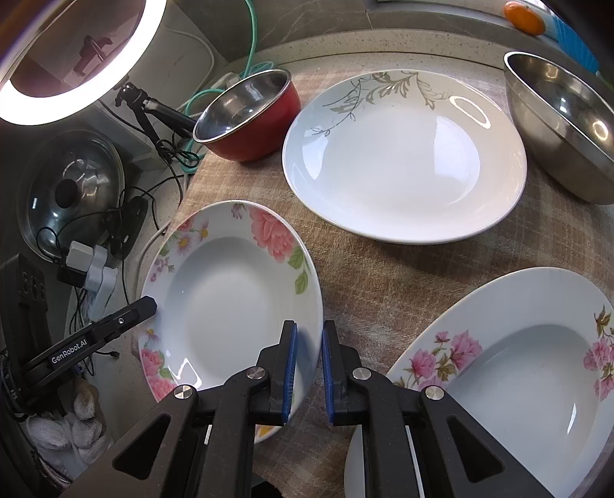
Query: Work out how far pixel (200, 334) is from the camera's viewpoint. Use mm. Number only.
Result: 172
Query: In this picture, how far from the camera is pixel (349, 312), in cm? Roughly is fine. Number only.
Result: 14
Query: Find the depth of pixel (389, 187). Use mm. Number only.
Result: 153
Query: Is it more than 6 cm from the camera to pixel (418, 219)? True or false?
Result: True
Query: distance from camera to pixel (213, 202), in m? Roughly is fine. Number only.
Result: 0.23
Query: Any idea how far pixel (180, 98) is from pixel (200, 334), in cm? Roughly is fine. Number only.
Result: 48
